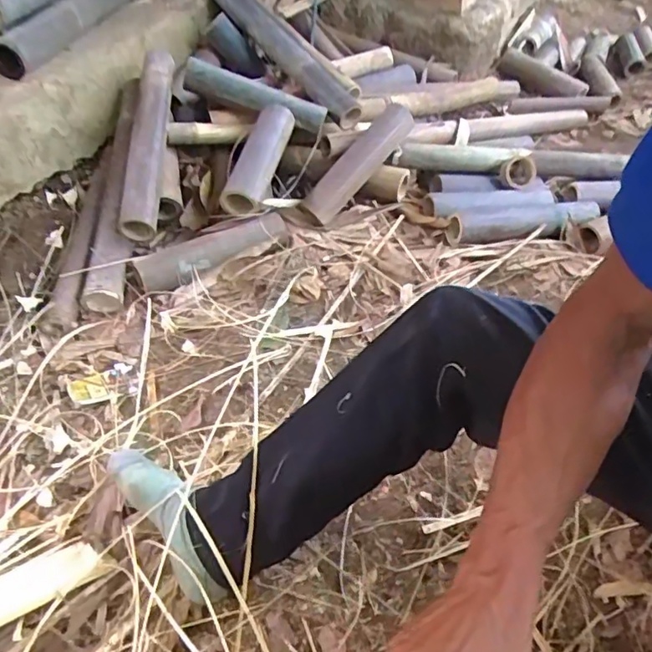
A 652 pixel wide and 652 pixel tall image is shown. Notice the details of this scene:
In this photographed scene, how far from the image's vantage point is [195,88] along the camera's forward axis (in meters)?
1.281

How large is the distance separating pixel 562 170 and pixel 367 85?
22.26 inches

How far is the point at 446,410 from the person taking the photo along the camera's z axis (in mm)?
563

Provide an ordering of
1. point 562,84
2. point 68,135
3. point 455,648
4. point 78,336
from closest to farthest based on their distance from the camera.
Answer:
point 455,648
point 78,336
point 68,135
point 562,84

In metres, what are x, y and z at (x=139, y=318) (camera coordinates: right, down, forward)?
(-0.358, -0.014, 1.044)

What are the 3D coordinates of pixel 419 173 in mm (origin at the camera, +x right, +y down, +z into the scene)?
(229, -375, 1337)

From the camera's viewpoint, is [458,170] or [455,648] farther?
[458,170]

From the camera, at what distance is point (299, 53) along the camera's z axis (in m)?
1.332

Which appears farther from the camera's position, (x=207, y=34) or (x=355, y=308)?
(x=207, y=34)

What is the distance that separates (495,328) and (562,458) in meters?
0.166

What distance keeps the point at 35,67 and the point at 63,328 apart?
52.8 centimetres

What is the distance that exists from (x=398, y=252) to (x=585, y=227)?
1.416 ft

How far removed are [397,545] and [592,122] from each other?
1495mm

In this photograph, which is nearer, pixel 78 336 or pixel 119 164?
pixel 78 336

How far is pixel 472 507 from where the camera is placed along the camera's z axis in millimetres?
787

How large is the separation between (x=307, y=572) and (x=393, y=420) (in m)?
0.287

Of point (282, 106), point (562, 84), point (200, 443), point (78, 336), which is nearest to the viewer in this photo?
point (200, 443)

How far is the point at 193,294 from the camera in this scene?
1070mm

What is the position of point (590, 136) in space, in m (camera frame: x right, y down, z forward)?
(0.800, -0.573, 1.646)

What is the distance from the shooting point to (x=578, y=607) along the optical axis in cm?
72.3

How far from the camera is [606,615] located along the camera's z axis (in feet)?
2.371

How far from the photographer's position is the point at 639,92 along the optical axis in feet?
6.205

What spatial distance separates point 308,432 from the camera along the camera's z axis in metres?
0.646
